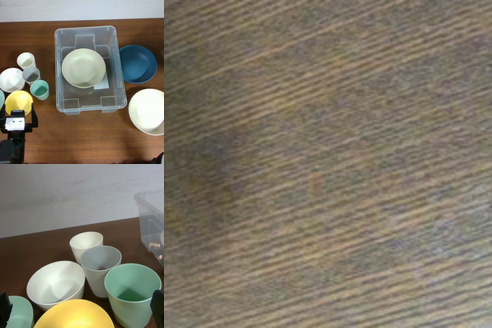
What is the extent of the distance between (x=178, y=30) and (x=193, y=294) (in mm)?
73

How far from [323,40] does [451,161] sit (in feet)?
0.147

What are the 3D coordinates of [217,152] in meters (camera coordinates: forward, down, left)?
(0.175, -0.003, 0.030)

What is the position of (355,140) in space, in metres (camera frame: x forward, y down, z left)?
(0.174, -0.006, -0.006)

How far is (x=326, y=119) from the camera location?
17.4 centimetres

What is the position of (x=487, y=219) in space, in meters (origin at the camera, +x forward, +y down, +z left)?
(0.172, 0.014, -0.038)

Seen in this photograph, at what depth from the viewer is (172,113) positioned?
17.5 cm

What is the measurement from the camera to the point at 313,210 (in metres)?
0.173

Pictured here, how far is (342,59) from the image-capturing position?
17.5 centimetres

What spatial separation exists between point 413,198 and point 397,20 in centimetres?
4.6

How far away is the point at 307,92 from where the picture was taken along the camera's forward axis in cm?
17.5

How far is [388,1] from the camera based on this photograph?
0.175 meters

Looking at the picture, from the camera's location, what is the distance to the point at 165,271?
6.82 inches

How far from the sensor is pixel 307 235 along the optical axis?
0.567ft

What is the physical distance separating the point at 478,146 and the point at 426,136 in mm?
13

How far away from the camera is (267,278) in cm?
17.3
